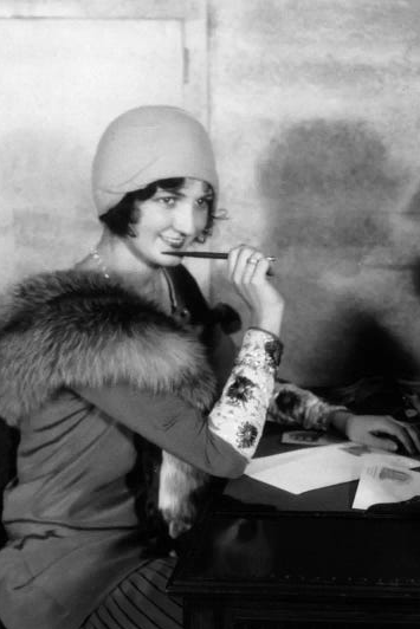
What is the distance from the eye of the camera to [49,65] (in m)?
2.91

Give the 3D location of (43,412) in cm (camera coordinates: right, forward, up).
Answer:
(-33, 164, -19)

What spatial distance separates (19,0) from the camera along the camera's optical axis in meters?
2.88

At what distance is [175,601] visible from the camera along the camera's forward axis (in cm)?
154

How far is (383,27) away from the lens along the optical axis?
2.80m

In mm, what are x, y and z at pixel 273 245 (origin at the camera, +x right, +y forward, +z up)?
(227, 2926, 244)

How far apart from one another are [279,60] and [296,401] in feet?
4.29

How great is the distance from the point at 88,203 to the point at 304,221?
0.77m

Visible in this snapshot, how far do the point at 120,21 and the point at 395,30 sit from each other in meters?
0.93

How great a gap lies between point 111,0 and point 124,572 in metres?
2.01

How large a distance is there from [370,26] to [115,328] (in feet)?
5.73

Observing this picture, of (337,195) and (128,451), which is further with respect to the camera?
(337,195)

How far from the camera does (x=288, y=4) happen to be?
111 inches

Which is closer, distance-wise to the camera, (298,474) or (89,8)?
(298,474)

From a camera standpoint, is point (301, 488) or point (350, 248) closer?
point (301, 488)

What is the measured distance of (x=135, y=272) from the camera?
191 centimetres

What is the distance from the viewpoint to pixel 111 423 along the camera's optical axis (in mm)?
1656

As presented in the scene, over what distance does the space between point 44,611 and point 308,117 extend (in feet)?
6.35

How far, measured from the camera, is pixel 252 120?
2.88 metres

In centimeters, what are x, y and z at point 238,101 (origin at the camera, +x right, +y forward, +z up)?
(10, 287, 73)

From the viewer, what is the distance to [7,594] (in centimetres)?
157
